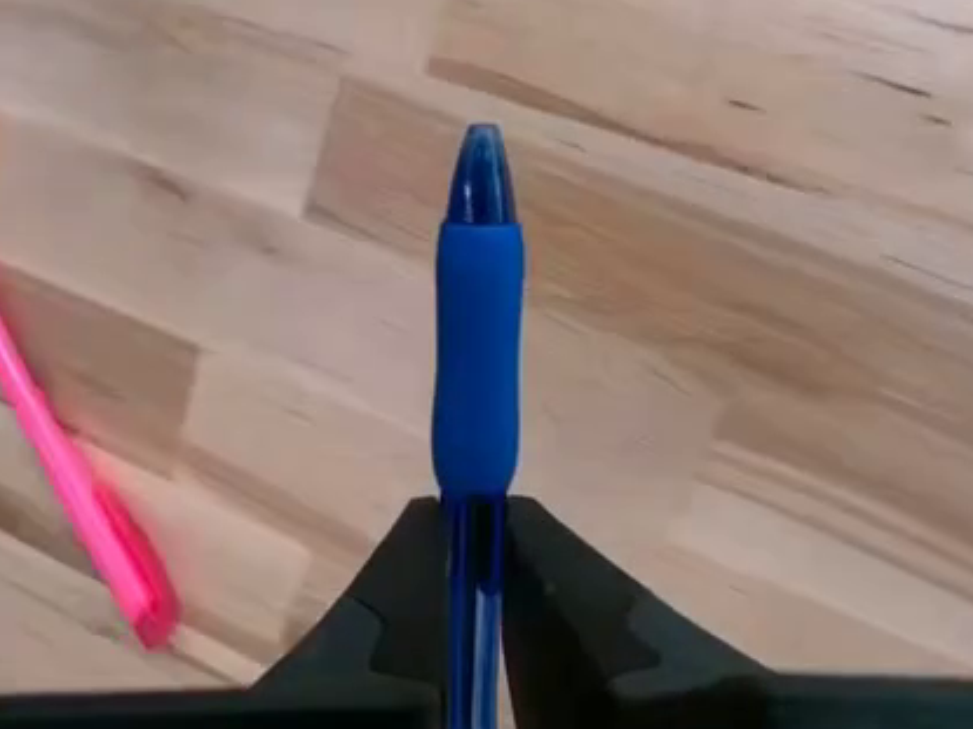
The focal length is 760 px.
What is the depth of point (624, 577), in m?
0.079
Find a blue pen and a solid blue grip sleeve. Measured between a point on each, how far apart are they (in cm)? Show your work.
Blue pen: at (481, 233), depth ≈ 8.6 cm
Solid blue grip sleeve: at (477, 390), depth ≈ 9.0 cm
Difference across the image ≈ 1.8 cm
Depth difference = 9.0 - 8.6 = 0.4 cm
Straight-line distance = √(difference across the image² + depth difference²) = √(1.8² + 0.4²) = 1.8 cm
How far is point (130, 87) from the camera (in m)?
0.208
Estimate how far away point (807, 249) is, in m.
0.169
